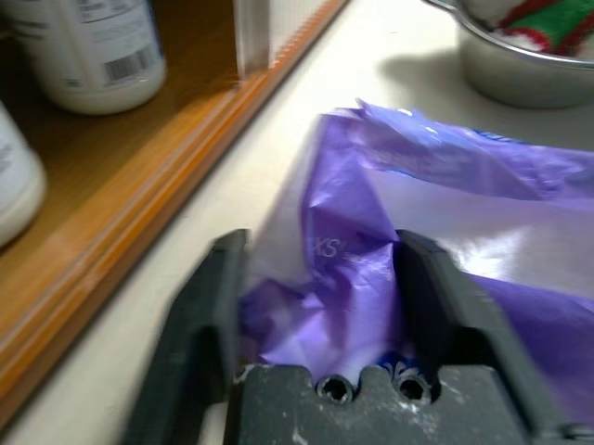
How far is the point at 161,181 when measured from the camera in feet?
0.48

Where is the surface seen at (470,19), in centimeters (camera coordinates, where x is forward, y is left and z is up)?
(20.6, -10.1, 11.6)

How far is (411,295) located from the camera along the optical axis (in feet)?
0.32

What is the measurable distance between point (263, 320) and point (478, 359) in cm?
5.1

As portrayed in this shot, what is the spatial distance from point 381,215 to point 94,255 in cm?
9.6

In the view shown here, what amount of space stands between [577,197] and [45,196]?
0.19 m

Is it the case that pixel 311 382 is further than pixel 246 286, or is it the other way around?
pixel 246 286

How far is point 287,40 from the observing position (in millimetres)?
219

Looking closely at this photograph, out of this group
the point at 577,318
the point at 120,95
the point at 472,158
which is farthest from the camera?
the point at 120,95

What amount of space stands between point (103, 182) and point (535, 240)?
16.1 cm

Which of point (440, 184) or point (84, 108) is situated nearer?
point (440, 184)

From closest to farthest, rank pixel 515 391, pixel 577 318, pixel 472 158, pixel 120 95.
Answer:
pixel 515 391 < pixel 577 318 < pixel 472 158 < pixel 120 95

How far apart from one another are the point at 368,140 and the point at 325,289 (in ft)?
0.19

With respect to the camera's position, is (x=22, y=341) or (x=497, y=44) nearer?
(x=22, y=341)

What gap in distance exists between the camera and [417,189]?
0.417 feet

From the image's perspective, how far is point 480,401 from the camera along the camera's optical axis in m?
0.06

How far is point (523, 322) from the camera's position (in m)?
0.09

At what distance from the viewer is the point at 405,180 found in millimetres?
128

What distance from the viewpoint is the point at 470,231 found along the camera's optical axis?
122mm

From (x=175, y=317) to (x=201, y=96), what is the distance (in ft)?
0.47

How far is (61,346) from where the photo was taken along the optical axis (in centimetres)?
10.7

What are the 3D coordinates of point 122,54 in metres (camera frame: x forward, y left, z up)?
(0.158, 0.075, 0.074)

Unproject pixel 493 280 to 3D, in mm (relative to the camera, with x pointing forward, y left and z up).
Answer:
(99, -54, -16)
